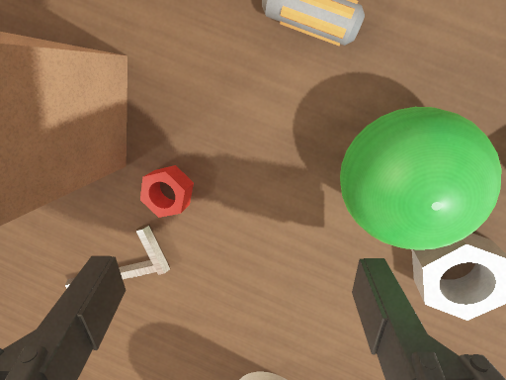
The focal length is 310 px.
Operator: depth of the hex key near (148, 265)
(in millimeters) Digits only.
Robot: 204
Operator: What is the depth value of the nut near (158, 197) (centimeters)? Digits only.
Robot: 18.6
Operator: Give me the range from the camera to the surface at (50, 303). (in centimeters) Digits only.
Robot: 24.8
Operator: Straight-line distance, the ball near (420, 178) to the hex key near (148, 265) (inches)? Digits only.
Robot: 6.7
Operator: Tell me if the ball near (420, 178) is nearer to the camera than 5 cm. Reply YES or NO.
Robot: NO.
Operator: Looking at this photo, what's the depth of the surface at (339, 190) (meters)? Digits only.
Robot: 0.169
